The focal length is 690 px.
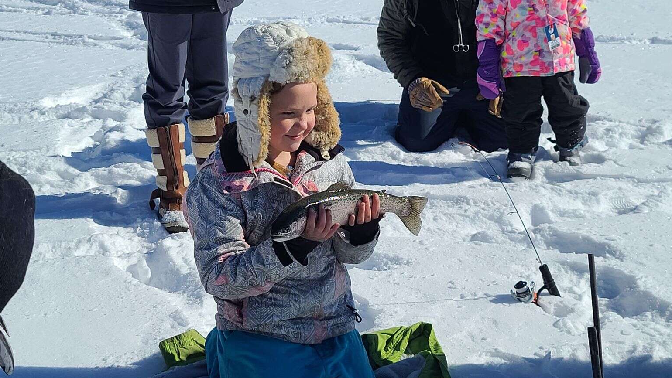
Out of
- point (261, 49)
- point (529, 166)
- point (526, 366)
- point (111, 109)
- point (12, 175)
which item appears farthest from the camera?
point (111, 109)

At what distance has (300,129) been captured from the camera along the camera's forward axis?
194 centimetres

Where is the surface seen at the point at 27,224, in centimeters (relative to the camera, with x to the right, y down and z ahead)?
(-53, 6, 118)

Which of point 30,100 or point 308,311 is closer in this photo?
point 308,311

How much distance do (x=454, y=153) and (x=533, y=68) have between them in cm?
80

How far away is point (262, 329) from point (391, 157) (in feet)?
7.64

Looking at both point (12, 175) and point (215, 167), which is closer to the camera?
point (12, 175)

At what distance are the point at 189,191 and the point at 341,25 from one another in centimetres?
542

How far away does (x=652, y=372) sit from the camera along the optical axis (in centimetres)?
223

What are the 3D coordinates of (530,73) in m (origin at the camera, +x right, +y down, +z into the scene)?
(1.03, -0.61, 3.61)

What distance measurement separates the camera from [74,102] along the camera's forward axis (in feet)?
17.2

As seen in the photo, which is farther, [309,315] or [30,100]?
[30,100]

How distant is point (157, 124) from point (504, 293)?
73.1 inches

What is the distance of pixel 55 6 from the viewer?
8.21m

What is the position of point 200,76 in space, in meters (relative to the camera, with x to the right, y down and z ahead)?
(-0.67, -0.56, 3.40)

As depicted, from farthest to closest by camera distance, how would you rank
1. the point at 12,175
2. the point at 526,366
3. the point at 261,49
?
the point at 526,366
the point at 261,49
the point at 12,175

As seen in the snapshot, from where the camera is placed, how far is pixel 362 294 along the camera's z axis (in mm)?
2763

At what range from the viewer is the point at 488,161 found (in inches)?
162

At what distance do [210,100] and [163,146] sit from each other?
328mm

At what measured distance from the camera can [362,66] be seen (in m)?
5.81

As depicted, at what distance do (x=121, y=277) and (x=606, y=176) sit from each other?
254 cm

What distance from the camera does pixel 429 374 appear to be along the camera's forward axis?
2.25m

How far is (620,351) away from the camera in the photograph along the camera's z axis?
232cm
